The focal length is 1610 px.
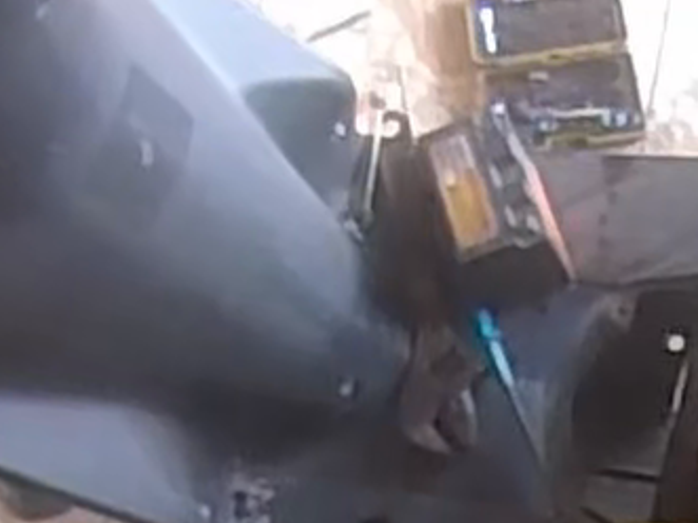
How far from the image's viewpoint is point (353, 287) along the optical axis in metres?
1.131

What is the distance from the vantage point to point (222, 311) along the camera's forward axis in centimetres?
103.1

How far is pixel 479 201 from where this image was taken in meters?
1.119

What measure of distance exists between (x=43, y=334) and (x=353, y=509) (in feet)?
1.025

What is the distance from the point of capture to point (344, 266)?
1118 millimetres

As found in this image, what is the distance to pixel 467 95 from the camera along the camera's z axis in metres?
1.512

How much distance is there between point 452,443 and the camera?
118.0cm

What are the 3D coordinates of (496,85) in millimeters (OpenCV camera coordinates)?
(137, -165, 1505)

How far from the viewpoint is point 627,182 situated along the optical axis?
1204 millimetres

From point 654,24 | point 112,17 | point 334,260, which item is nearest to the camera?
point 112,17

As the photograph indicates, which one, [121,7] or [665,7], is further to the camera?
[665,7]

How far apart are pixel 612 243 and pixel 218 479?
0.332 m

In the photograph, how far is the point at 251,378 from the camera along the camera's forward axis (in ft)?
3.613

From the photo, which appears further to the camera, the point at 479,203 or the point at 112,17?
the point at 479,203

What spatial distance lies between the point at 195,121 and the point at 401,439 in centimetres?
32.5

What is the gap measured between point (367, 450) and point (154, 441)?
0.176 m

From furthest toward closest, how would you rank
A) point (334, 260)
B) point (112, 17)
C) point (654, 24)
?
point (654, 24)
point (334, 260)
point (112, 17)

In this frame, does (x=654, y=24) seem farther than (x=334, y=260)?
Yes

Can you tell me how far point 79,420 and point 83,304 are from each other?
0.346ft

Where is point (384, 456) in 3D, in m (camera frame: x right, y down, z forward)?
(0.027, 0.140, 1.182)

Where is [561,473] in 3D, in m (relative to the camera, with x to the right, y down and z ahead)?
(0.155, 0.155, 1.178)

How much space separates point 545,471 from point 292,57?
34.9cm

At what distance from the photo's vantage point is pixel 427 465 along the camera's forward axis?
118.4 centimetres
